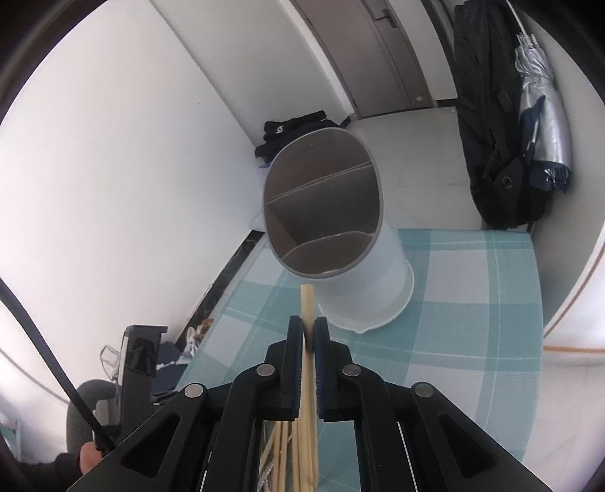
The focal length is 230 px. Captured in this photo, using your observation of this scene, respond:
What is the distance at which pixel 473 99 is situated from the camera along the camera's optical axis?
0.208m

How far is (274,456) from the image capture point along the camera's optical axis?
0.168m

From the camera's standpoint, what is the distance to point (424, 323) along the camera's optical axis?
0.681ft

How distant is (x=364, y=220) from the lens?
0.204 meters

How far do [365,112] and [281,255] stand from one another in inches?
98.65

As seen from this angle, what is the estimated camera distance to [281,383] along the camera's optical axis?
0.247ft

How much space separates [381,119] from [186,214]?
6.429 feet

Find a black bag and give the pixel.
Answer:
[491,125]

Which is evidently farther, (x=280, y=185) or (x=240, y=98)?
(x=240, y=98)

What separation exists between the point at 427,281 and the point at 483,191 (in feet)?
0.763

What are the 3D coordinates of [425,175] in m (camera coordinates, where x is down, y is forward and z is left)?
(-0.452, 1.029, -0.597)

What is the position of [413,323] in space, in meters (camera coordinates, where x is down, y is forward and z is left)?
(0.061, 0.215, -0.105)

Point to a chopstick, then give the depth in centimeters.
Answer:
[307, 302], 13.4 centimeters

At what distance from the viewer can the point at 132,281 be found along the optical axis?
789 millimetres

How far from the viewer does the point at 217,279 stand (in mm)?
1129

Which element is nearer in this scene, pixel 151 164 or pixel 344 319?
pixel 344 319

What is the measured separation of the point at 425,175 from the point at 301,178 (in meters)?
1.070

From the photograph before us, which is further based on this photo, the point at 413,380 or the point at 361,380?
the point at 413,380

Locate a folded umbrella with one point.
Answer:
(540,113)

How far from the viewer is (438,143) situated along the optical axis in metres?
1.177
